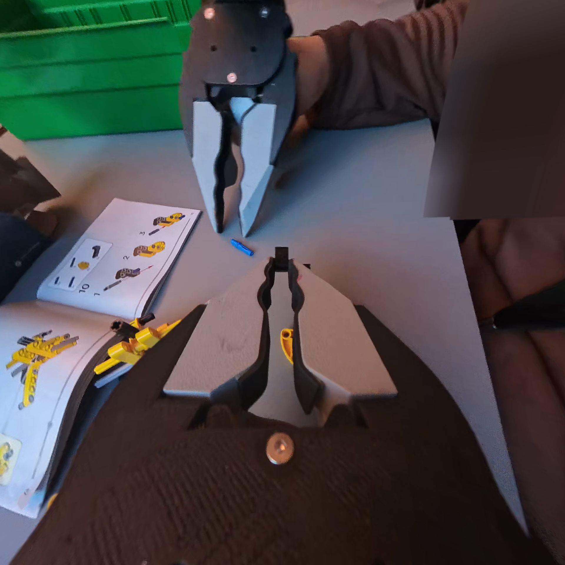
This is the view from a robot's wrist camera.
What distance separates pixel x=293, y=87 from the camera?
Answer:
6.6 inches.
Depth estimate for pixel x=170, y=189, please.
Answer:
10.2 inches.
How far does the camera sit from pixel x=429, y=297?
Answer:
7.1 inches.
Straight-line distance, pixel x=337, y=367 to pixel x=561, y=258?
Answer:
6.9 inches.
